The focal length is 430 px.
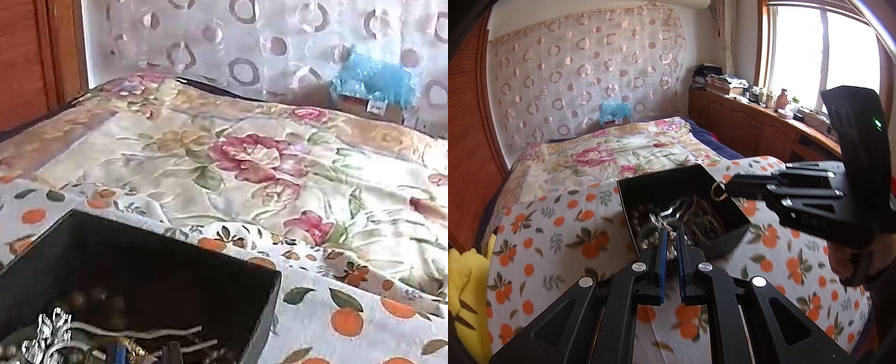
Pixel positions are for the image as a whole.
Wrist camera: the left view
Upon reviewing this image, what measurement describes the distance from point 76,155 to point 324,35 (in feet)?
4.534

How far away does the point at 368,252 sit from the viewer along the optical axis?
0.766m

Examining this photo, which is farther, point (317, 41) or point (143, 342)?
point (317, 41)

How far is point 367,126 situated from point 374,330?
3.650ft

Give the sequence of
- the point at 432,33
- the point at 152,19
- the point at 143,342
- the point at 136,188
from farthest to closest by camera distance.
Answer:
the point at 152,19
the point at 432,33
the point at 136,188
the point at 143,342

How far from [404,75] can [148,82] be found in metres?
1.150

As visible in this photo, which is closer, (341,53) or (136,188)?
(136,188)

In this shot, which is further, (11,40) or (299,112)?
(299,112)

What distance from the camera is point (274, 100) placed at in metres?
2.094

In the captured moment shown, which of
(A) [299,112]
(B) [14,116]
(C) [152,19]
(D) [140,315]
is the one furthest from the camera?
(C) [152,19]

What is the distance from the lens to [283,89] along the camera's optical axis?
2056mm

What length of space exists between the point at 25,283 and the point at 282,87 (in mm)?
1957

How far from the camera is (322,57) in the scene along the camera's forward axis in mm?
1934

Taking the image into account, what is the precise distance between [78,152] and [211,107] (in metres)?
0.509

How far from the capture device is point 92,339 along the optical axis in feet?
0.657

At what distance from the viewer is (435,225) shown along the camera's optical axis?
0.872 meters

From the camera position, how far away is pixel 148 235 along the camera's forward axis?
222mm

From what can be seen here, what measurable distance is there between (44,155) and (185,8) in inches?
53.45

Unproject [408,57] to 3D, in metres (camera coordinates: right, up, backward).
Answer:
(0.864, 0.591, -1.793)

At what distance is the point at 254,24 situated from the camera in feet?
6.387

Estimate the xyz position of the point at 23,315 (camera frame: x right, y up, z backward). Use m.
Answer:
(-0.108, -0.071, -0.206)

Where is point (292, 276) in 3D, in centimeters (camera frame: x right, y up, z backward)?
(4.6, -6.1, -27.9)

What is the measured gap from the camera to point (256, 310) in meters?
0.202
